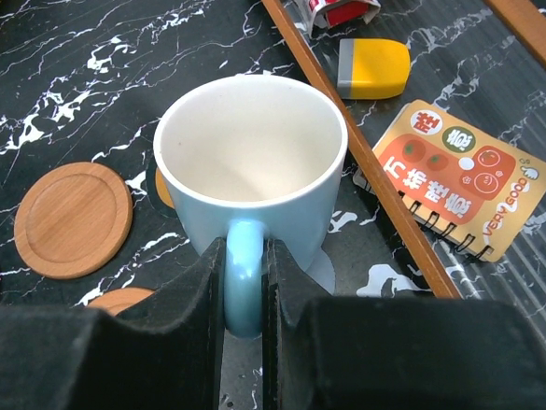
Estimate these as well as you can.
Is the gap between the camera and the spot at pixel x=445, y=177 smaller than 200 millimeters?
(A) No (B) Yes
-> (A) No
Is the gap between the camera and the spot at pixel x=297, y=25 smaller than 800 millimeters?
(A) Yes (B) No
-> (A) Yes
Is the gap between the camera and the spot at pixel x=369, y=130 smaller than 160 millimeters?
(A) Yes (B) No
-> (B) No
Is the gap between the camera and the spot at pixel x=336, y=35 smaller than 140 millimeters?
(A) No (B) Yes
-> (A) No
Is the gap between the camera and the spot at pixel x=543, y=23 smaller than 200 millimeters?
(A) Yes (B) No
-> (B) No
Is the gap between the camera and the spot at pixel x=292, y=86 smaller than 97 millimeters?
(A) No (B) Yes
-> (A) No
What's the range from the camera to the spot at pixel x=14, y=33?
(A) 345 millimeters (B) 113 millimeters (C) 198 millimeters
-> (A) 345 millimeters
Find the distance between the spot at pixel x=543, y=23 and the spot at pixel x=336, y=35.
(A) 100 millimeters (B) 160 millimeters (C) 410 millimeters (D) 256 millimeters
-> (B) 160 millimeters
